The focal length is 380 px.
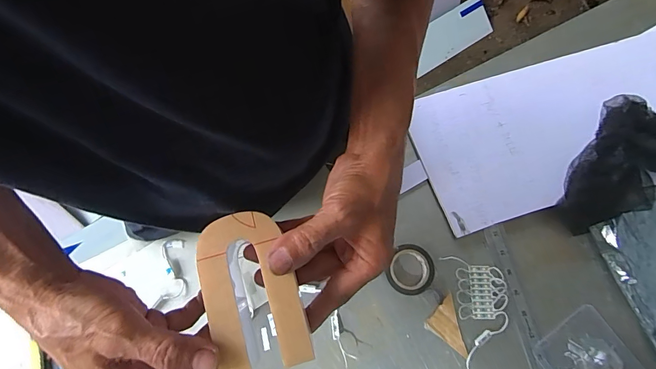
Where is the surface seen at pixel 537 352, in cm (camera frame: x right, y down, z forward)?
(25.1, 20.2, 45.4)

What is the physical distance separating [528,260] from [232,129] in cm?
41.2

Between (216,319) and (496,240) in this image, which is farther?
(496,240)

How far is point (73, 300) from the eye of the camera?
9.68 inches

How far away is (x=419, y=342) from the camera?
0.459m

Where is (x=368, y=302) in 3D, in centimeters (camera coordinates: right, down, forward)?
(5.0, 14.5, 46.8)

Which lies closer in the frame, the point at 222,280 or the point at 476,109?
the point at 222,280

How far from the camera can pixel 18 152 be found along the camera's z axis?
8.89 inches

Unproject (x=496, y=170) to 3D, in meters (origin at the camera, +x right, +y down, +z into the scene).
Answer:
(0.228, -0.019, 0.509)

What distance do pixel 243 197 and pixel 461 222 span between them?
29.4cm

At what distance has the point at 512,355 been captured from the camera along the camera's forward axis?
1.488ft

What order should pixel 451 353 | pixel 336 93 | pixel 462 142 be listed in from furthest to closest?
pixel 462 142 → pixel 451 353 → pixel 336 93

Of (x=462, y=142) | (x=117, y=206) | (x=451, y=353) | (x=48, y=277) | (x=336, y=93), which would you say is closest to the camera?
(x=48, y=277)

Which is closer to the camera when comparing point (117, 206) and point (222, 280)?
point (222, 280)

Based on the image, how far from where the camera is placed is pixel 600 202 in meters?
0.496

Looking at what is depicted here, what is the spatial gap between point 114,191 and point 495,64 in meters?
0.540

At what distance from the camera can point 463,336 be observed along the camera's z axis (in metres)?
0.456

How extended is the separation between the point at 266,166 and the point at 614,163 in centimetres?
43.1

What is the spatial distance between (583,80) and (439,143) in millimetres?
239

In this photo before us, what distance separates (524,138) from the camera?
520 mm

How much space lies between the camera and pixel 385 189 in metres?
0.280

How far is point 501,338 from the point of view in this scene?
1.495ft

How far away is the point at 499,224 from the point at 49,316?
0.476 m
